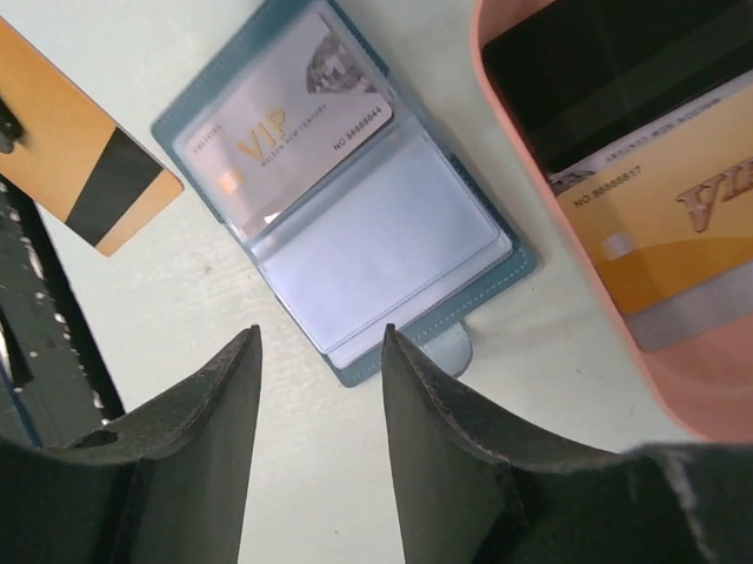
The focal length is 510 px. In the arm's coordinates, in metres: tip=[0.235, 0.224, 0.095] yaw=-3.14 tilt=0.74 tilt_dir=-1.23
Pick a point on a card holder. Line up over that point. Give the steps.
Card holder: at (381, 246)
Going straight down, the gripper lands at: (373, 285)
Offset right in the image ≈ 0.004 m
Offset up in the image ≈ 0.018 m
Image right, in the arm's axes = (cos(yaw), sin(yaw)) = (cos(-3.14), sin(-3.14)) = (-1.000, -0.002)
Image up, in the arm's axes = (-sin(yaw), cos(yaw)) = (0.002, -1.000)
Move = offset right × image right + offset up × image up = 0.004 × (-1.000, -0.002) + 0.018 × (0.002, -1.000) = (-0.004, -0.018) m
Target = tip + move = (0.235, 0.224) + (-0.004, -0.018) = (0.231, 0.206) m
Length of the move = √((-0.004)² + (-0.018)²) = 0.018 m
Lined up to begin with (within 0.02 m)? 0.018 < 0.02, so yes
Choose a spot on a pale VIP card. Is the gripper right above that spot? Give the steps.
Pale VIP card: at (301, 112)
Going straight down, the gripper lands at: (373, 285)
Offset right in the image ≈ -0.031 m
Offset up in the image ≈ 0.074 m
Image right, in the arm's axes = (cos(yaw), sin(yaw)) = (cos(-3.14), sin(-3.14)) = (-1.000, -0.002)
Image up, in the arm's axes = (-sin(yaw), cos(yaw)) = (0.002, -1.000)
Move = offset right × image right + offset up × image up = -0.031 × (-1.000, -0.002) + 0.074 × (0.002, -1.000) = (0.031, -0.074) m
Target = tip + move = (0.235, 0.224) + (0.031, -0.074) = (0.266, 0.150) m
Length of the move = √(0.031² + (-0.074)²) = 0.080 m
Lined up (within 0.02 m)? 0.080 ≥ 0.02, so no
